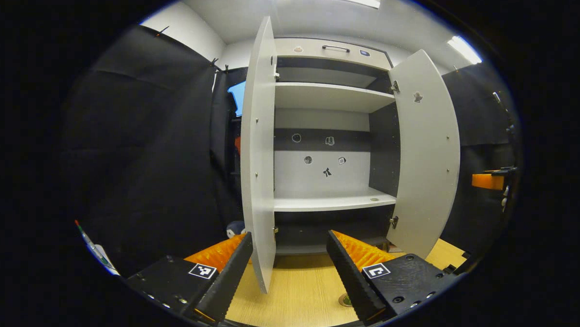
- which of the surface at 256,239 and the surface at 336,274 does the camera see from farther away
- The surface at 336,274 is farther.
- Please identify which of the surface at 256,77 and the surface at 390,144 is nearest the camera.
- The surface at 256,77 is nearer.
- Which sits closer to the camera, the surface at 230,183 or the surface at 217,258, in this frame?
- the surface at 217,258
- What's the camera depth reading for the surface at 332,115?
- About 69.9 centimetres from the camera.
